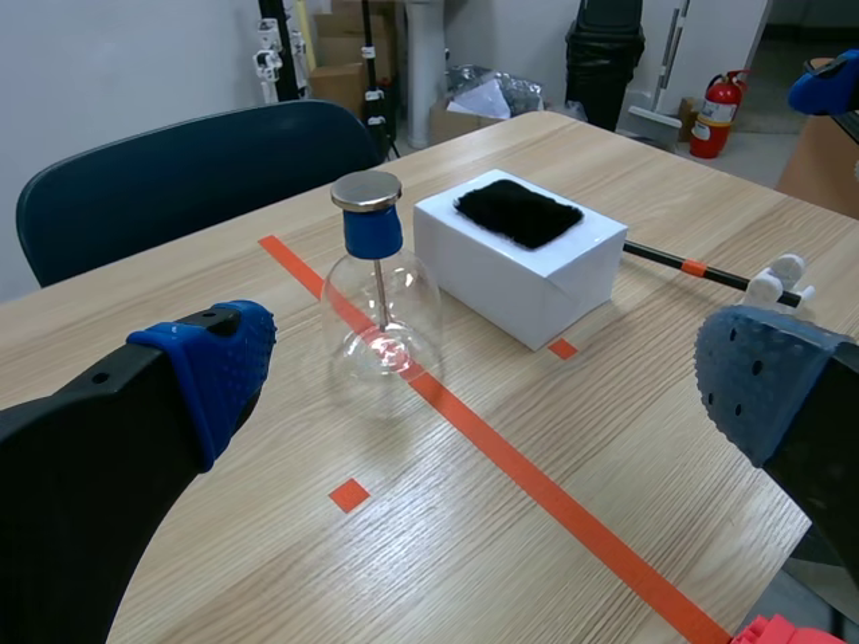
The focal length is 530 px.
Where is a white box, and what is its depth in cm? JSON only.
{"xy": [532, 294], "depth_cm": 41.8}
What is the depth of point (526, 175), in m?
0.695
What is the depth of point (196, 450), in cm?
9.5
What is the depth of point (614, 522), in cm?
33.6
